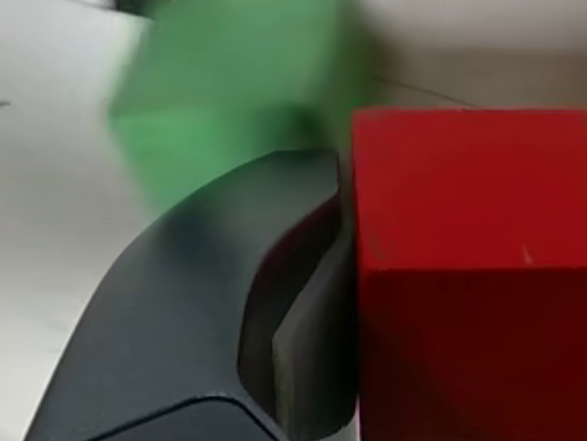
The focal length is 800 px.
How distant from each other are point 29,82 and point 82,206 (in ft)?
0.141

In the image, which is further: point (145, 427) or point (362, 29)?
point (362, 29)

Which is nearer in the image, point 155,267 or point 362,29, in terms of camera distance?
point 155,267

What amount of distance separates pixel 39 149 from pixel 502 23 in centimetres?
11.9

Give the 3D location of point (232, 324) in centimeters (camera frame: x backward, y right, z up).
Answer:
(-8.3, -0.6, -1.1)

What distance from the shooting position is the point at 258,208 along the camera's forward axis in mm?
101

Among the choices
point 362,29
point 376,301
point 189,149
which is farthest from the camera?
point 362,29

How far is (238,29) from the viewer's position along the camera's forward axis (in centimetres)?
14.8

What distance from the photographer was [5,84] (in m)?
0.192

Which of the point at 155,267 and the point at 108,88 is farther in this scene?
the point at 108,88

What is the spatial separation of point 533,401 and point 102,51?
4.89 inches

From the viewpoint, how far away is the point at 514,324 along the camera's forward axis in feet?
0.312

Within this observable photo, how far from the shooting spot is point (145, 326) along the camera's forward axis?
85mm

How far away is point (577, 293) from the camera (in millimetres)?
92

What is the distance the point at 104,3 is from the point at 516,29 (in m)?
0.086

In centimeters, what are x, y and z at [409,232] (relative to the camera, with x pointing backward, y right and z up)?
(-9.8, 1.4, -0.2)

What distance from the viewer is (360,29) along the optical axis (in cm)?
16.0

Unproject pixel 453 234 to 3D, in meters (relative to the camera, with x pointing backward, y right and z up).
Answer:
(-0.097, 0.020, -0.002)

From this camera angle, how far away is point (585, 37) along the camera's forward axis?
16.0cm

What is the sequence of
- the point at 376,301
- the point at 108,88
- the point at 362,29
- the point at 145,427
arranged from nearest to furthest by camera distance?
the point at 145,427 < the point at 376,301 < the point at 362,29 < the point at 108,88

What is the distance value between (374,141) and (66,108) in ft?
0.346

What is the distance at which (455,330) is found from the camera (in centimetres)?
9.6

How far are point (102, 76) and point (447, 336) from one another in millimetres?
119
